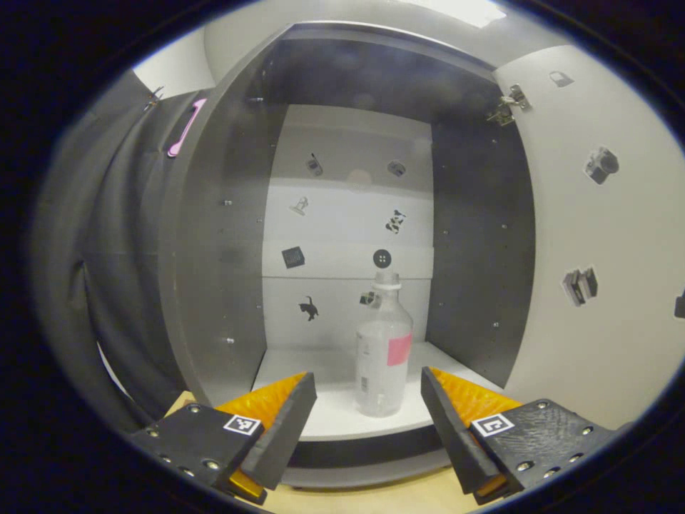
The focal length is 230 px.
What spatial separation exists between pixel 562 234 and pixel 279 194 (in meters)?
0.481

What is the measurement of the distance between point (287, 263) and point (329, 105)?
1.461 ft

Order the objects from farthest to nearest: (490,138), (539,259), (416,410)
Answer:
(490,138), (416,410), (539,259)

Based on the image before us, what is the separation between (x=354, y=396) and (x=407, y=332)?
0.162 metres

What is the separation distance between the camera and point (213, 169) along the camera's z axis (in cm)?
17.2

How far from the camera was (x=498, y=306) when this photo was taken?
0.887 ft

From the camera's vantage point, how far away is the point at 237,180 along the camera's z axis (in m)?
0.244

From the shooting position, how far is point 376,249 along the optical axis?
1.539ft

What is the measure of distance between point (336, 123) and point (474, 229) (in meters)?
0.413

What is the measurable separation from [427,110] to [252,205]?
0.465 meters

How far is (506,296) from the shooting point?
10.04 inches

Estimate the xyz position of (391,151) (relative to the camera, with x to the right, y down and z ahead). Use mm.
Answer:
(110, -286, 480)

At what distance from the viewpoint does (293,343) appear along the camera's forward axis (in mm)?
444

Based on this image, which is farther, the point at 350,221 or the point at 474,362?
the point at 350,221

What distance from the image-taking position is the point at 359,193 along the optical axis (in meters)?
0.468

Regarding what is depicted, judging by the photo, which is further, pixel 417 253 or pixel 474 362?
pixel 417 253

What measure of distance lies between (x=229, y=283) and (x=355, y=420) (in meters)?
0.249

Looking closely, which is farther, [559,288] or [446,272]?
[446,272]

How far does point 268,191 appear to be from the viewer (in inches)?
17.27

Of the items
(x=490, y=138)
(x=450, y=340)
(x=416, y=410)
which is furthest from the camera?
(x=450, y=340)

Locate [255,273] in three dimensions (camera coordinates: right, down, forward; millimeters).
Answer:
(-155, 33, 383)

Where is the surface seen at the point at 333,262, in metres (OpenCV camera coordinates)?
(-0.018, 0.012, 0.456)

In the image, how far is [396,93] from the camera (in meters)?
0.360
